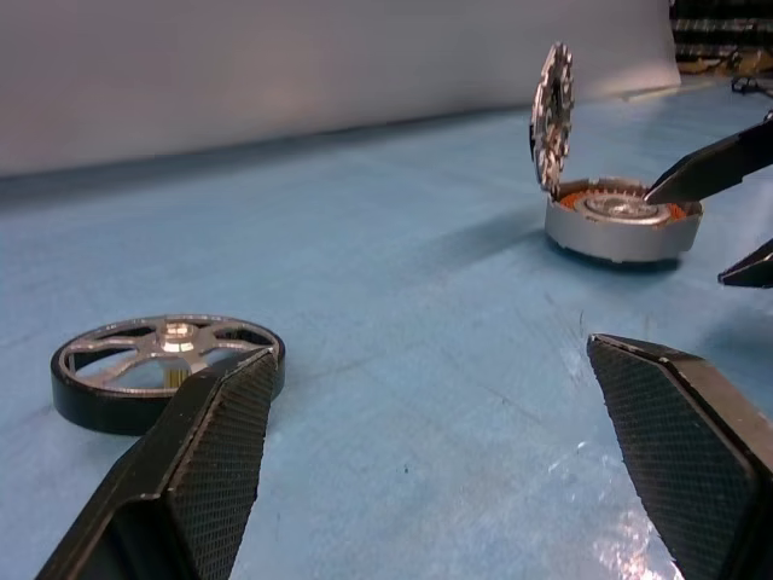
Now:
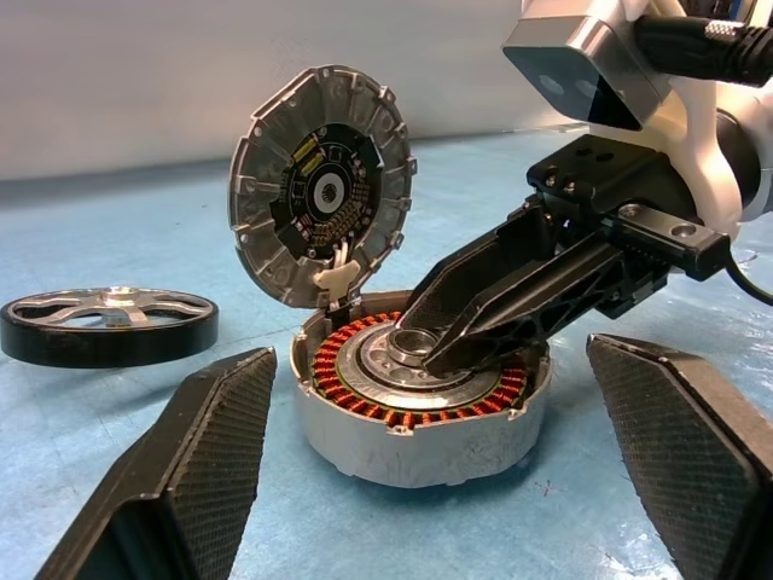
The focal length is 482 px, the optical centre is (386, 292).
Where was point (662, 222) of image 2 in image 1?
out of view
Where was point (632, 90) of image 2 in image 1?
out of view
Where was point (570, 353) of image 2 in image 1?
hidden
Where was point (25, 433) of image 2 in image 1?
hidden
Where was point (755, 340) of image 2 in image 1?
out of view
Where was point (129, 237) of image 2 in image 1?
[179, 245]
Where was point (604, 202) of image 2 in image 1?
out of view
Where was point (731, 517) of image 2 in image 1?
on the gripper
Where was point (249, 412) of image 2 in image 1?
on the gripper
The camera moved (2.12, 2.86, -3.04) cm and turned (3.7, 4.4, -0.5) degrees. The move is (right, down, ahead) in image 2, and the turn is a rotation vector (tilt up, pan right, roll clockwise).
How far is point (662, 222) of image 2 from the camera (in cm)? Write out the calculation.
In image 1: out of view, so can't triangulate
Depth ≈ 14.1 cm
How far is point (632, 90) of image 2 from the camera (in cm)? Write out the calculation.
In image 1: out of view, so can't triangulate
Depth ≈ 13.1 cm
